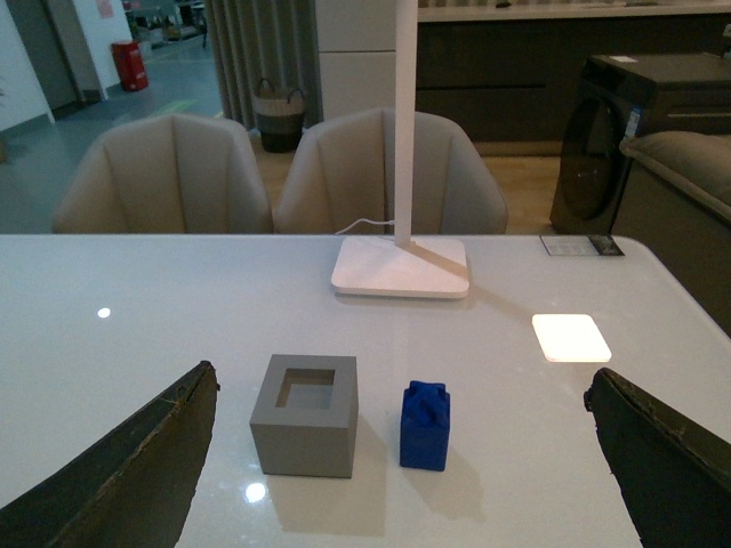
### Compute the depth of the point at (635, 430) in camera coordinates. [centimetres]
8.4 cm

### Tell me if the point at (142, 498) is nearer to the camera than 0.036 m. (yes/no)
no

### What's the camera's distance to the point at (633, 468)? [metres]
0.085 m

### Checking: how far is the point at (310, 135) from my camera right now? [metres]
0.881 m

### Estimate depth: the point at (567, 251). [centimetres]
74.9 cm

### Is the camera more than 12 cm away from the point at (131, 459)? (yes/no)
no

